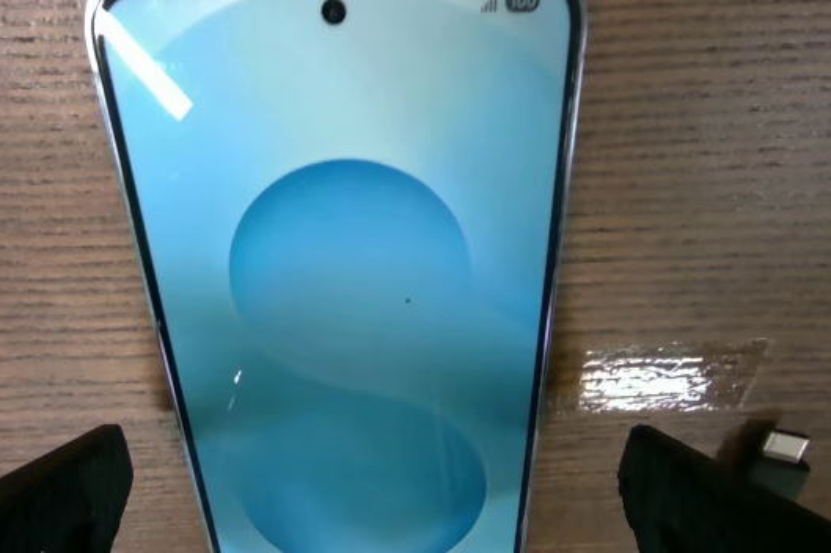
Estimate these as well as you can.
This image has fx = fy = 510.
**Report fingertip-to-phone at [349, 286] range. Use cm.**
3.2 cm

